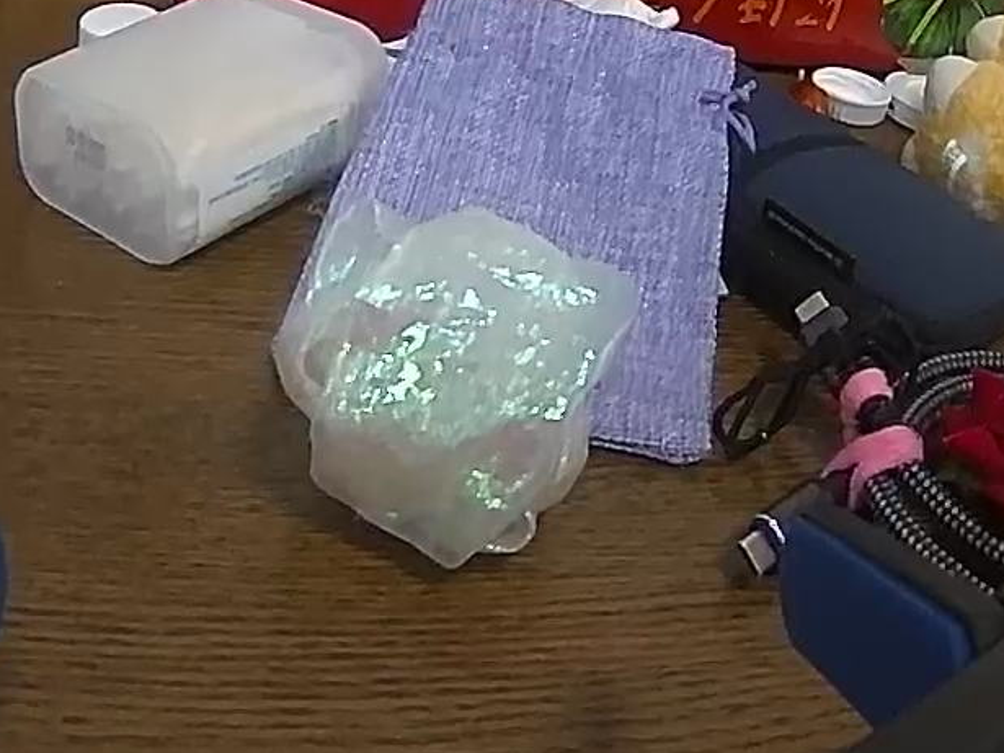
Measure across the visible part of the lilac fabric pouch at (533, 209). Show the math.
Actual span ~ 9.7 cm
Edges: (350, 162), (719, 258)
Apparent span = sqrt((719 - 350)**2 + (258 - 162)**2) = 381 px
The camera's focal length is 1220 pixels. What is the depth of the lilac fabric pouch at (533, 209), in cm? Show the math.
Depth = focal length * actual span / apparent span = 1220 * 9.7 / 381 = 31.1 cm
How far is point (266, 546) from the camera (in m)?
0.229
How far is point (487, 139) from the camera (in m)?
0.320
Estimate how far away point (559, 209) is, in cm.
30.8
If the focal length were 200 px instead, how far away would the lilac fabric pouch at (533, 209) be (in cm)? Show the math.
Depth = focal length * actual span / apparent span = 200 * 9.7 / 381 = 5.1 cm
